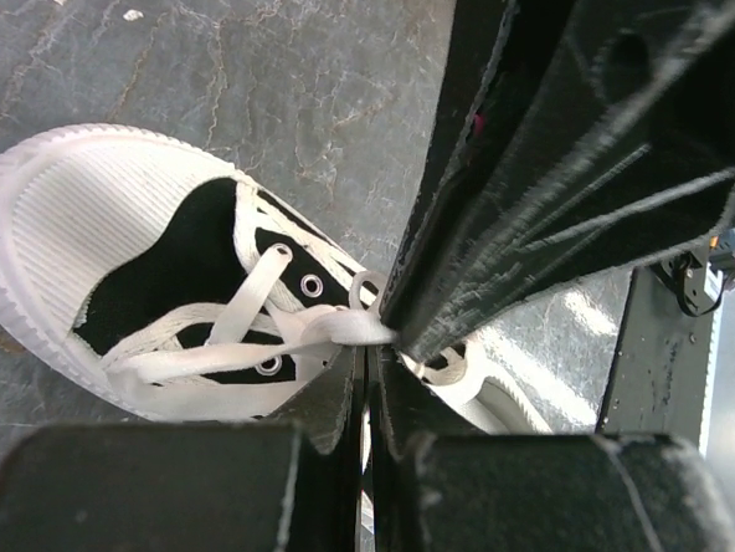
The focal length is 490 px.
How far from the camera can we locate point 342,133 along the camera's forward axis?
0.841 ft

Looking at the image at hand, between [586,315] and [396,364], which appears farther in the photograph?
[586,315]

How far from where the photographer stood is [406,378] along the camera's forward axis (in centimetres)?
10.4

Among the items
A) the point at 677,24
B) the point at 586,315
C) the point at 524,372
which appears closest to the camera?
the point at 677,24

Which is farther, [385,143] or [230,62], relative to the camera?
[385,143]

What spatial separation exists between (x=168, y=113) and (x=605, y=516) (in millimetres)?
222

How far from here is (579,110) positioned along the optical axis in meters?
0.07

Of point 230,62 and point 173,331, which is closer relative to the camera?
point 173,331

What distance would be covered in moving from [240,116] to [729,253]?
48.9 centimetres

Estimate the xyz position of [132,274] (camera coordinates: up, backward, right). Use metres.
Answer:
(0.001, -0.152, -0.073)

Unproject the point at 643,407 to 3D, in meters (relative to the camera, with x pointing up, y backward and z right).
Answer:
(-0.097, -0.353, 0.204)

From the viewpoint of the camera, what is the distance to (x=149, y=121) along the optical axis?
0.668 ft

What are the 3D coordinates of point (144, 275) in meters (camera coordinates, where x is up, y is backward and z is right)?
(0.000, -0.153, -0.070)

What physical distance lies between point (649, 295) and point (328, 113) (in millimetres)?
300

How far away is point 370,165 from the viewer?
262mm

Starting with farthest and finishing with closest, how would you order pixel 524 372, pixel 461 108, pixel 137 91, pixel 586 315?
pixel 586 315 > pixel 524 372 > pixel 137 91 > pixel 461 108

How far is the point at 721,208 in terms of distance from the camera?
0.09 m

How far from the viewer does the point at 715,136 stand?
0.262 feet

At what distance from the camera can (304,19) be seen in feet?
0.85

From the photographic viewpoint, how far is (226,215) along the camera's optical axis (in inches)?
6.78

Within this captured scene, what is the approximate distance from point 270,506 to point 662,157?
8.5 centimetres

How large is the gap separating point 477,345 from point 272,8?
199 millimetres
